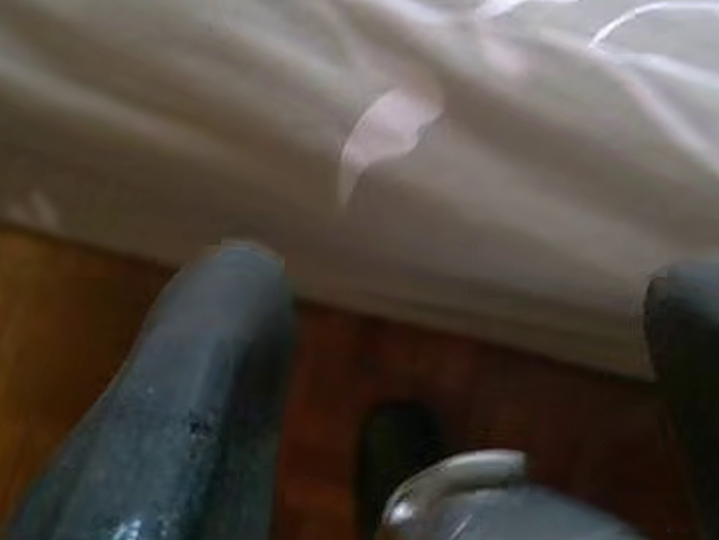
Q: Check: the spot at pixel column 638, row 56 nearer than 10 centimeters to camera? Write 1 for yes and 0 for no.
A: 0
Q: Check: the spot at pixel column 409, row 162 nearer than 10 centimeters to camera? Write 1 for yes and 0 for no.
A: 0
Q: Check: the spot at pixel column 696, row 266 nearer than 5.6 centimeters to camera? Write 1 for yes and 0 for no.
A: 0
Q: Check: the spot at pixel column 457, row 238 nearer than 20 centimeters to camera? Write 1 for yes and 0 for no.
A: 0
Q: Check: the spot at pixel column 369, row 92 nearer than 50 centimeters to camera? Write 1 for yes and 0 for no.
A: 1
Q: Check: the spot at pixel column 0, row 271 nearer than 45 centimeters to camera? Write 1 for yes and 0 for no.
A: 0
